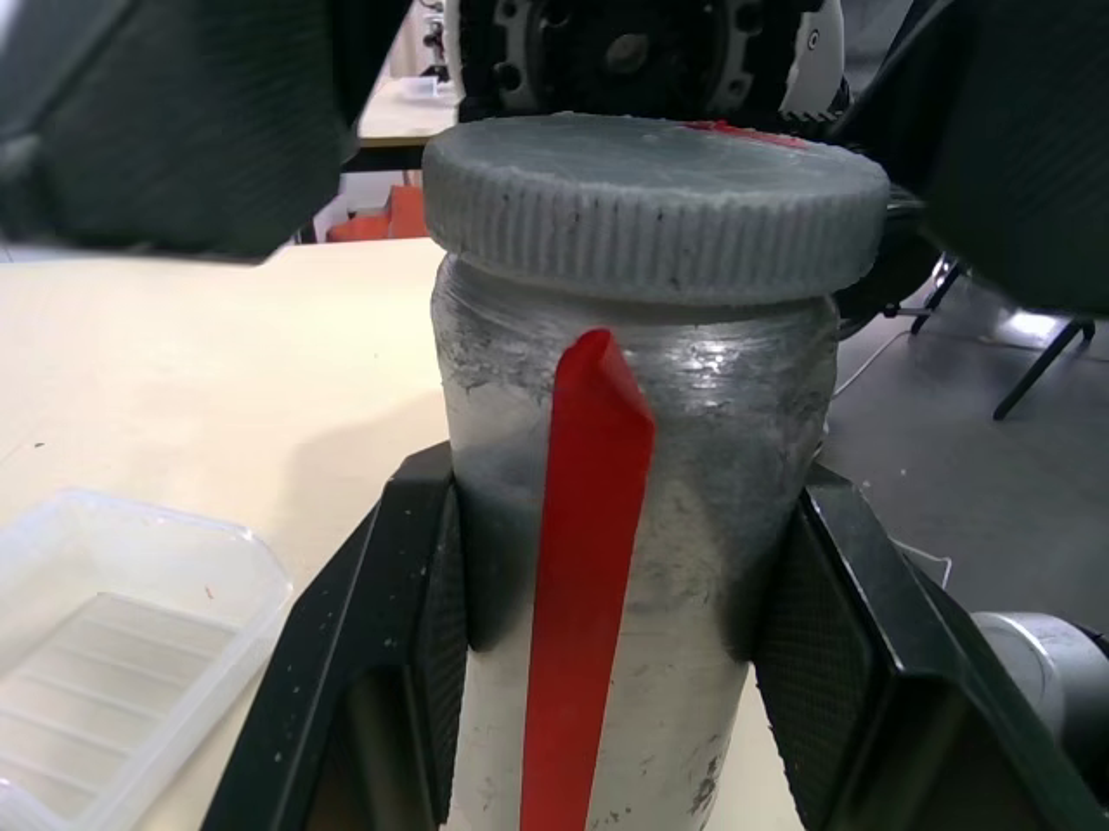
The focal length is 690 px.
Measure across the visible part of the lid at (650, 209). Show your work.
True span ≈ 4.4 cm
Endpoints: (424, 194), (881, 226)
Span in pixels = √((881 − 424)² + (226 − 194)²) = 458 px
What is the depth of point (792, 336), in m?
0.06
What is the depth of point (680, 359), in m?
0.06
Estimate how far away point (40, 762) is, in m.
0.21
